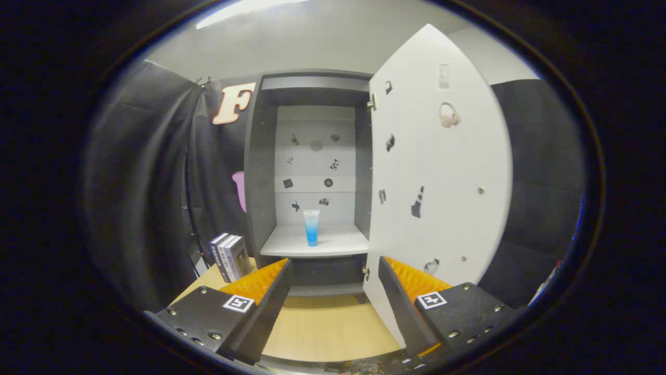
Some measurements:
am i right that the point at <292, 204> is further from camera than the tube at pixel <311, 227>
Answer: yep
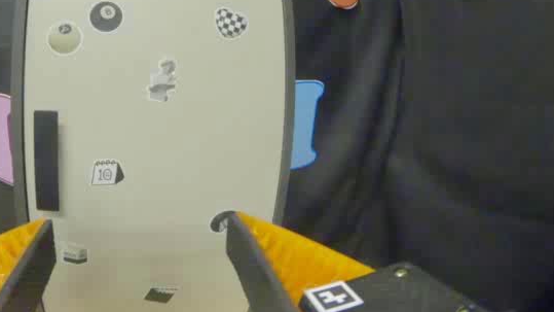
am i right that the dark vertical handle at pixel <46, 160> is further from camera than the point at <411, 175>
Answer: nope
